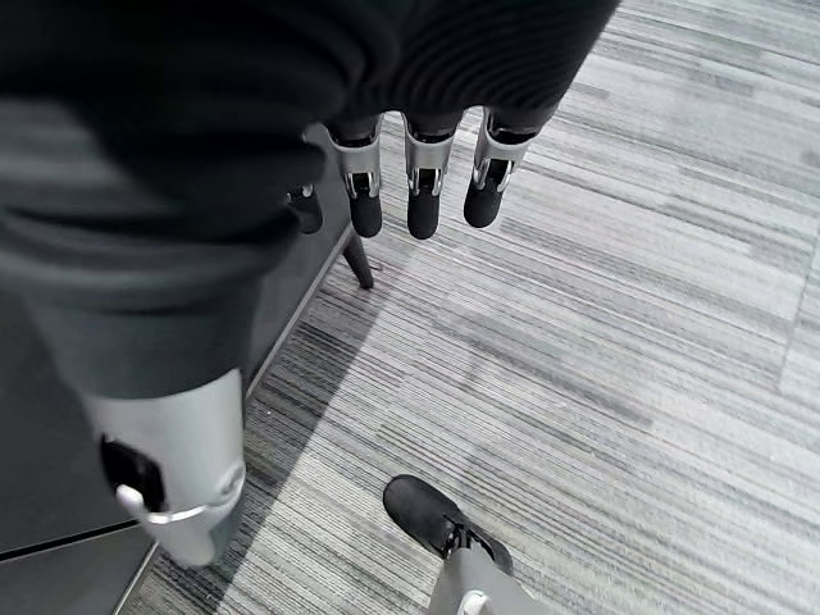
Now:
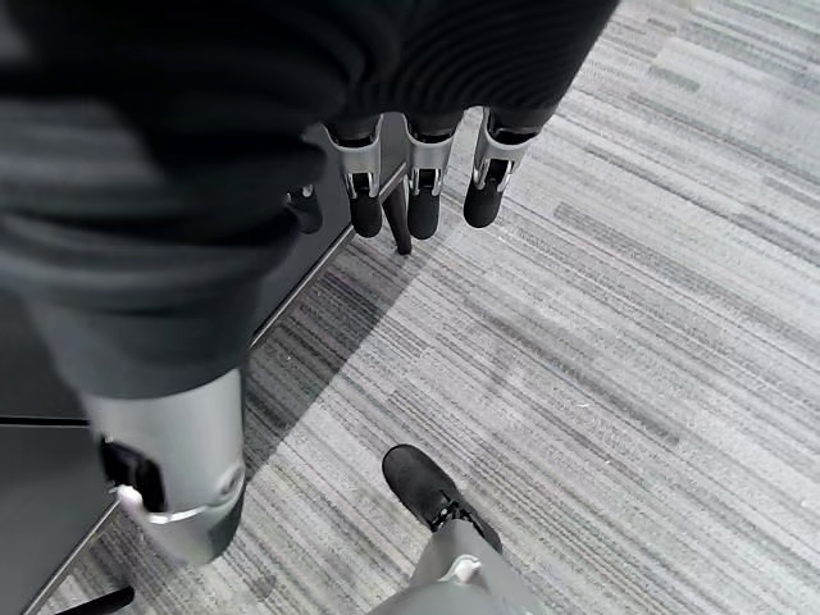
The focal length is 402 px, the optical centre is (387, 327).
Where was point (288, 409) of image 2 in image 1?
[277, 465]
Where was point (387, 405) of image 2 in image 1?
[376, 441]
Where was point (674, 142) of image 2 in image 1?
[595, 148]
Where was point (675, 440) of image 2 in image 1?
[649, 421]
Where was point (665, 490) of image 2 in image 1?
[649, 470]
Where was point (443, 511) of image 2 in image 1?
[450, 536]
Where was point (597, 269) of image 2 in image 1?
[549, 275]
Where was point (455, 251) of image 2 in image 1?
[416, 278]
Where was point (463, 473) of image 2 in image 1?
[461, 493]
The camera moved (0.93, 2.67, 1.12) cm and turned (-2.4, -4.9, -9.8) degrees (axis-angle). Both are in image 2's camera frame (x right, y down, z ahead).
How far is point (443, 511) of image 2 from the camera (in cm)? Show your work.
Same point in image 1: (450, 536)
Lens distortion: small
Without the rotation = (450, 536) rotated by (2.4, 4.9, 9.8) degrees = (449, 528)
Shift in y = 528 - 511 = 17 px
Pixels from centre = 528 - 327 = 201 px
Depth = (focal length × move down - pixels from centre × move ahead) / shift = (402 × 2.67 - 201 × 1.12) / 17 = (1073.34 - 225.12) / 17 = 848.22 / 17 = 49.9 cm
